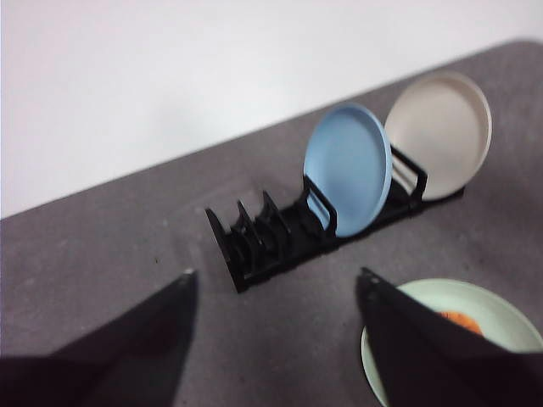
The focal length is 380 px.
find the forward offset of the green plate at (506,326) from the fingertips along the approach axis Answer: 0.269 m more.
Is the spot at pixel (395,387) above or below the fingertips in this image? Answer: The spot at pixel (395,387) appears below the fingertips in the image.
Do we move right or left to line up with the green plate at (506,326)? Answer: I'm going with right.
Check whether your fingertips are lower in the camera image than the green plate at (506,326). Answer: No.
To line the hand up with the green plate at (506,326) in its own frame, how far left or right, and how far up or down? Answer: Go 0.274 m right and 0.229 m down.
